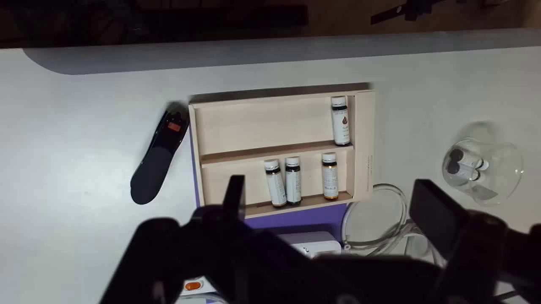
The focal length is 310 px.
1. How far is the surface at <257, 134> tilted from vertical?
89 deg.
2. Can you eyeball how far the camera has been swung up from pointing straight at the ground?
20 deg.
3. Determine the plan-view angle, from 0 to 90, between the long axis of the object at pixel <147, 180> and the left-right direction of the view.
61 deg.
